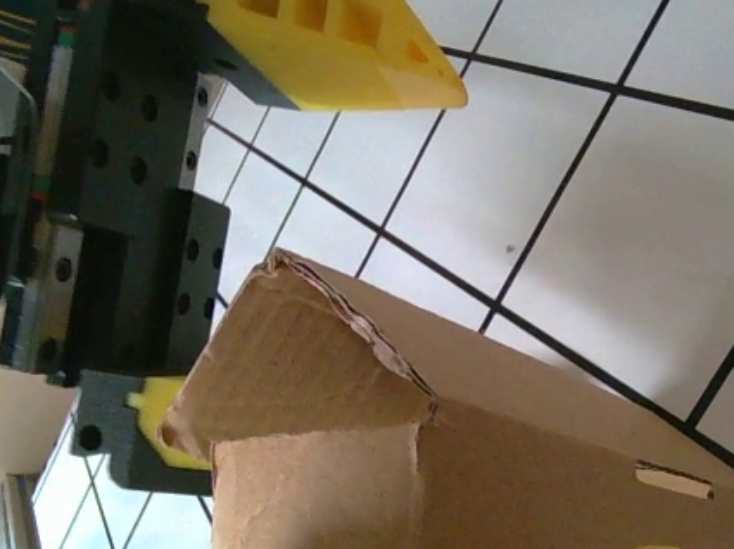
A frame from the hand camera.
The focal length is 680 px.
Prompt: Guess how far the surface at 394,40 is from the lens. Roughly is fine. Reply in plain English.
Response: Estimated at 17 cm.

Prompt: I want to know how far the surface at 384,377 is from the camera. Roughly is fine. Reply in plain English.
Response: The camera is 9 cm from the surface at 384,377.

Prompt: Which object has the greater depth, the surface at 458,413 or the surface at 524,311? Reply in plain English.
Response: The surface at 524,311, it's more distant.

